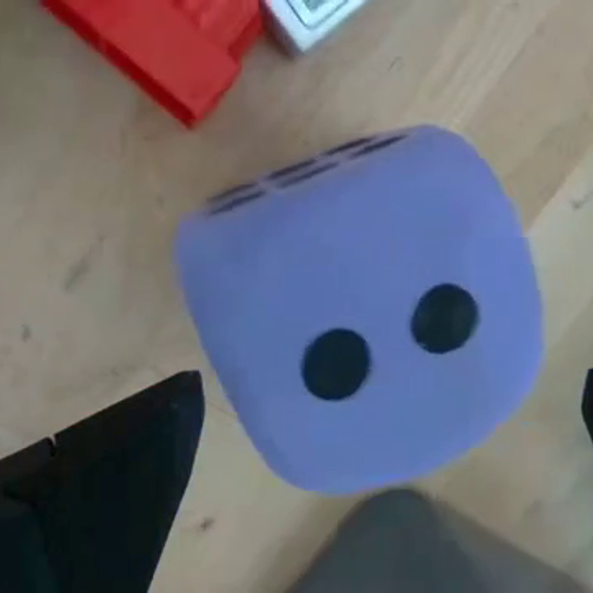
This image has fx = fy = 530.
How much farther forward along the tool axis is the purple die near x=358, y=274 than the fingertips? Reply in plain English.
Measured along the approach axis, the fingertips are short of the purple die near x=358, y=274 by 0.6 inches.

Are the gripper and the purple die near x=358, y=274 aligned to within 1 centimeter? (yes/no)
no

